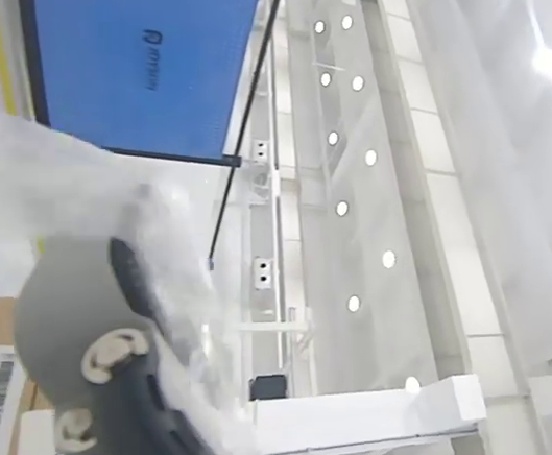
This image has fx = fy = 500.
Query: Measured from the camera, is point column 206, row 114 farther than point column 110, row 429? Reply YES or NO.
Result: YES
Query: Say which is nearer to the lens: point column 398, row 236 or point column 465, row 399.
Result: point column 465, row 399
Query: Camera distance of point column 434, row 367 in feet? Just the number.
Result: 19.8
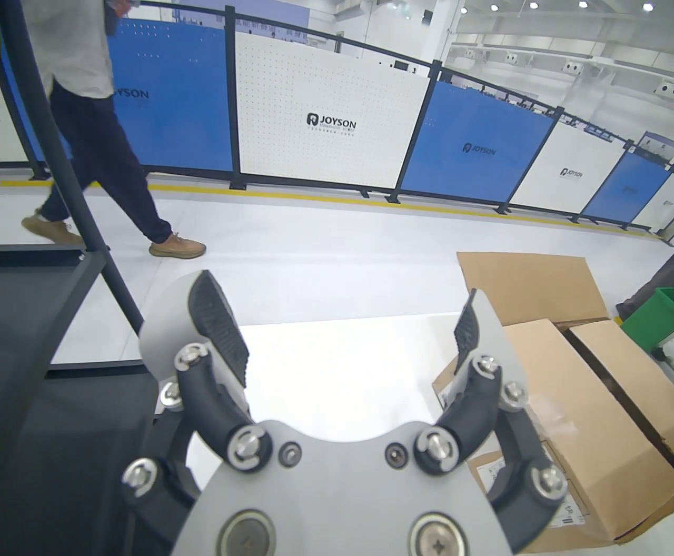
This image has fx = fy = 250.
Query: Measured from the camera, is point column 359, row 394 farther than point column 601, row 146? Reply YES or NO.
Result: NO
Query: Say which is nearer to the lens: point column 261, row 330 or point column 441, row 122.
Result: point column 261, row 330
Query: Camera distance of point column 195, row 65 in feet? Just the number.
Result: 5.1
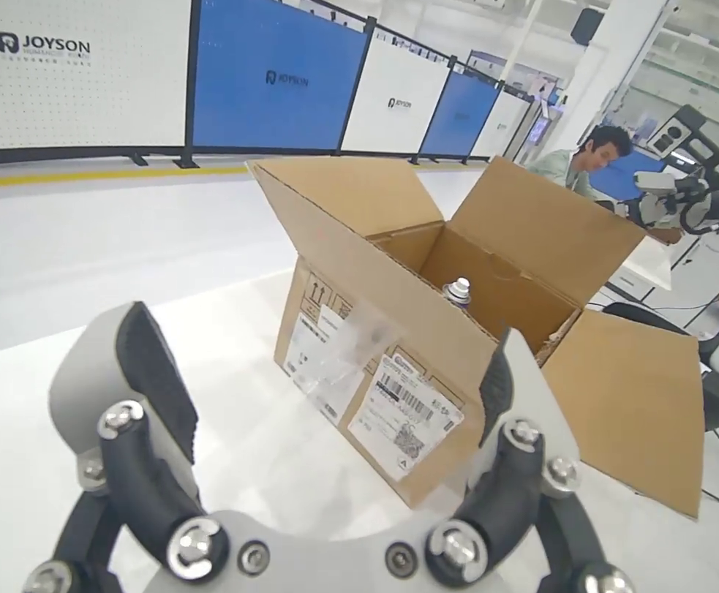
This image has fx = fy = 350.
Query: Measured from the camera, is point column 474, row 312 farther than point column 313, row 51? Reply YES or NO.
Result: NO
Query: Say which is nearer to the lens: point column 215, row 112 or point column 177, row 12.
Result: point column 177, row 12
Query: Camera distance of point column 19, row 316 in feet? Just the number.
Result: 3.3
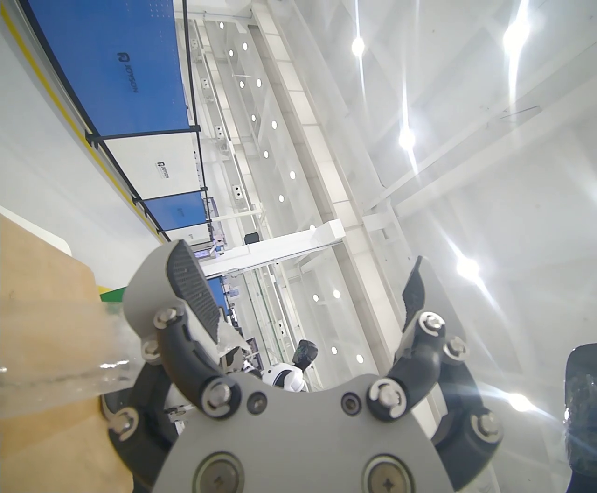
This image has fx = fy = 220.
Query: Measured from the camera, is point column 195, row 428 farther than point column 417, row 54? Reply YES or NO.
Result: NO
Query: Say which is nearer to the lens: point column 530, row 228 or point column 284, row 46.
Result: point column 530, row 228
Query: Camera distance of point column 466, row 126 in feet? Just the number.
Result: 11.5
